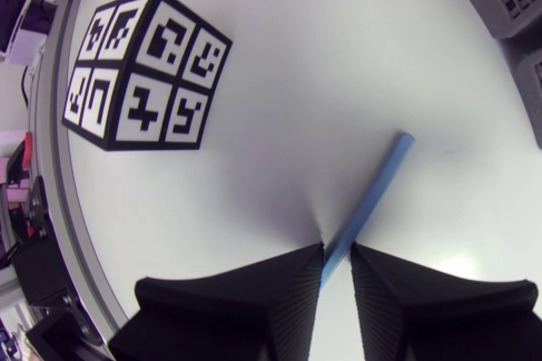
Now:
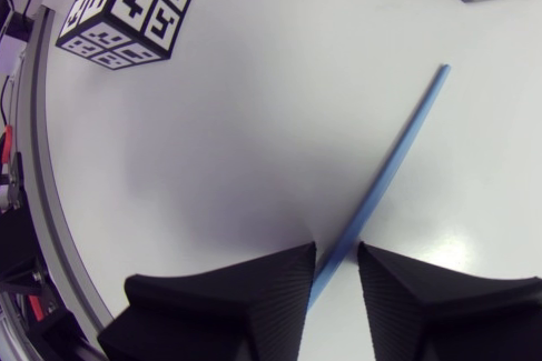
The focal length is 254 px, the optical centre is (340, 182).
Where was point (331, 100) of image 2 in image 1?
hidden
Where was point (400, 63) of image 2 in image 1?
[445, 230]
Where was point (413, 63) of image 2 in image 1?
[458, 231]
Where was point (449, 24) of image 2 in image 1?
[512, 183]
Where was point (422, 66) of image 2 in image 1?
[466, 234]
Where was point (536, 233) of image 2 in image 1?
hidden
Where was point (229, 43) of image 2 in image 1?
[268, 161]
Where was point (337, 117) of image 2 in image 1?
hidden
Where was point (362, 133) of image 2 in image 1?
hidden
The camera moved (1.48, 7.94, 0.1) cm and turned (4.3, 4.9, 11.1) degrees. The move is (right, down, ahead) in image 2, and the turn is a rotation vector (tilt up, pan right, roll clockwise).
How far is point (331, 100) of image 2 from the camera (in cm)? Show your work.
Same point in image 1: hidden, so can't triangulate
Depth ~ 11.1 cm
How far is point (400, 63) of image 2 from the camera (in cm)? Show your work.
Same point in image 1: (445, 230)
Lens distortion: too large to triangulate
Depth ~ 11.1 cm
